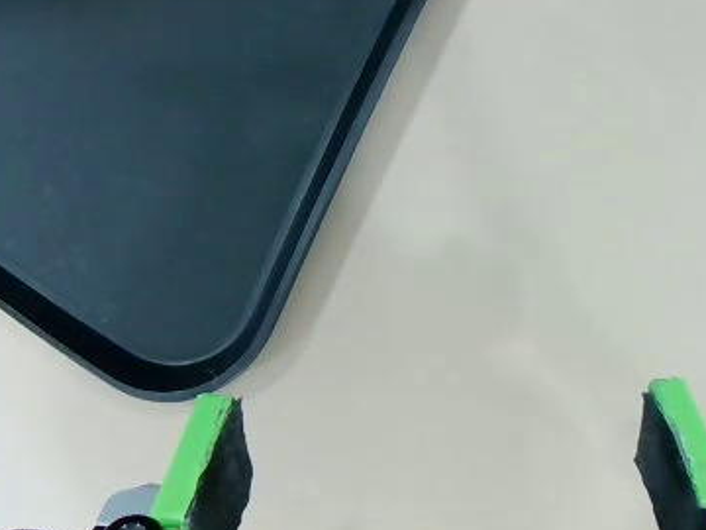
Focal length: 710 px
<question>Quick one: depth of the spot at (301, 185)?</question>
<answer>The depth is 289 mm.</answer>
<question>Which one is closer to the lens, the spot at (83, 152) or the spot at (561, 348), in this image?</question>
<answer>The nearer one is the spot at (561, 348).</answer>
<question>Would you say the spot at (171, 360) lies more than 600 mm from where the camera is? Reply YES or NO.</question>
<answer>NO.</answer>
<question>What is the depth value of the spot at (648, 350)?</question>
<answer>Roughly 263 mm from the viewpoint.</answer>
<question>For this image, determine the depth of the spot at (401, 358).</question>
<answer>Looks like 286 mm.</answer>
<question>So how far away from us is the spot at (369, 326) in this picture?</question>
<answer>It's roughly 288 mm from the lens.</answer>
